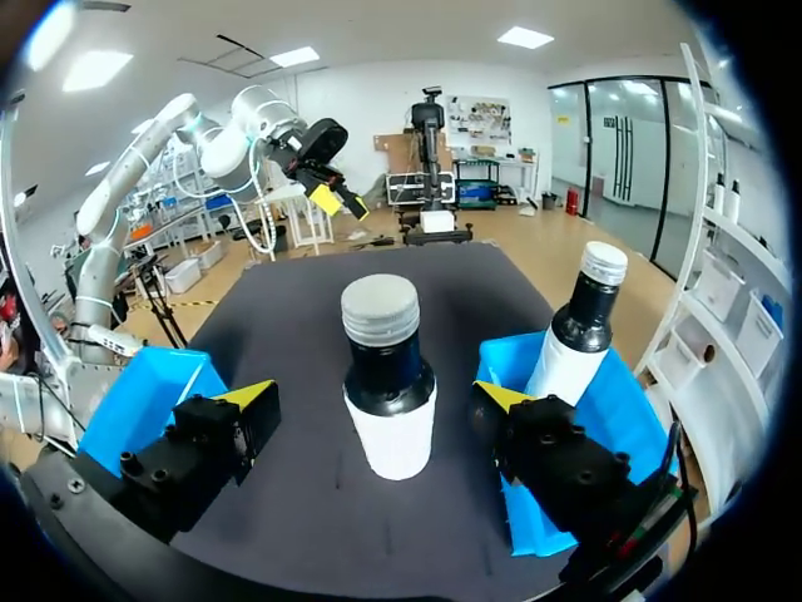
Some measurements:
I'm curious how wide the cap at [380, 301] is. 1.5 inches
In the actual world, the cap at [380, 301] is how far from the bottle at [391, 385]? 2.0 inches
